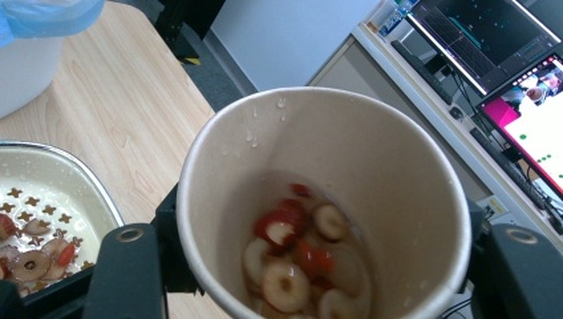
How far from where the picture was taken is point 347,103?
0.10 m

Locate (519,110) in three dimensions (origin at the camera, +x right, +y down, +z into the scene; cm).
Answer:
(112.8, -22.9, 134.8)

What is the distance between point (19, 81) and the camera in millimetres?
288

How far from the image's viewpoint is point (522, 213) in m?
1.10

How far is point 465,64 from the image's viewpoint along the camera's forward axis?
57.21 inches

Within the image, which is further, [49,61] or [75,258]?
[49,61]

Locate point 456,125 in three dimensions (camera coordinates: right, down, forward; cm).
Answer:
(73.7, -14.2, 120.4)

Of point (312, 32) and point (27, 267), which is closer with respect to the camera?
point (27, 267)

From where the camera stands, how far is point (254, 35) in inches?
63.85

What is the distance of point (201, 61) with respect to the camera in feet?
5.45

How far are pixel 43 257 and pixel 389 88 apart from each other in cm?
135.2

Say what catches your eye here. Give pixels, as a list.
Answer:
- cup (319, 214)

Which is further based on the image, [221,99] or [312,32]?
[221,99]

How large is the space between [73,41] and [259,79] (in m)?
1.29

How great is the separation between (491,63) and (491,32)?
14.2 cm

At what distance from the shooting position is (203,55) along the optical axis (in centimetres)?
171.4

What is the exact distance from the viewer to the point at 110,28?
49.2 cm

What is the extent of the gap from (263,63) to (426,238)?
1.66 metres
